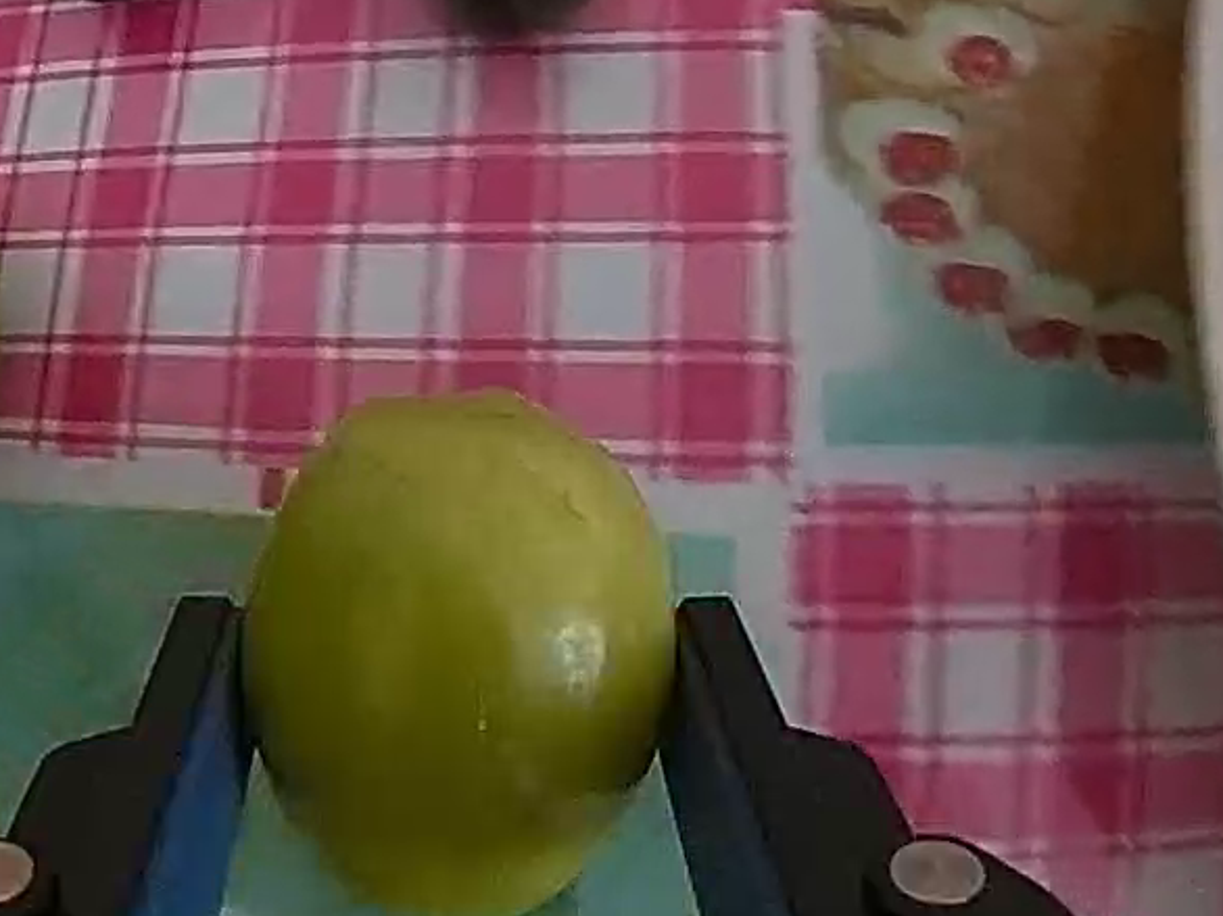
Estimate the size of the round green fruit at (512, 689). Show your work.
Actual size ≈ 3.8 cm
Endpoints: (270, 536), (644, 773)
Size in pixels = √((644 − 270)² + (773 − 536)²) = 443 px
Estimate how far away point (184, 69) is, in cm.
17.1
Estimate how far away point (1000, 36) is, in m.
0.147
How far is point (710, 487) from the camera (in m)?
0.139
